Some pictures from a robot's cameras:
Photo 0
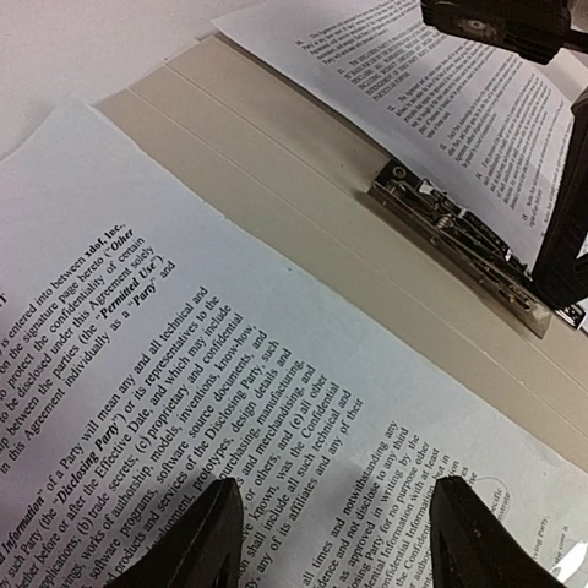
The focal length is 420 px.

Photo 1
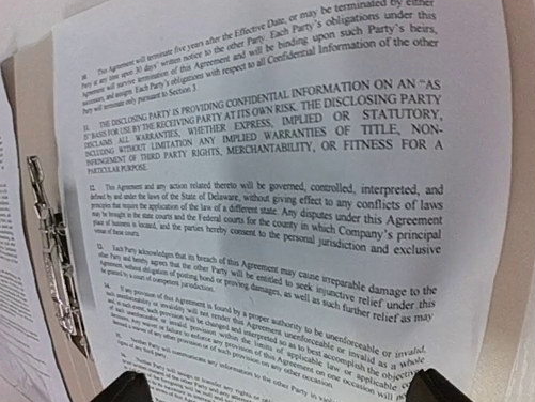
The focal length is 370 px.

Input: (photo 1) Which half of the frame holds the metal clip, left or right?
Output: Left.
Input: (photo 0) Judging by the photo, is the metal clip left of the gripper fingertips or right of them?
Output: Right.
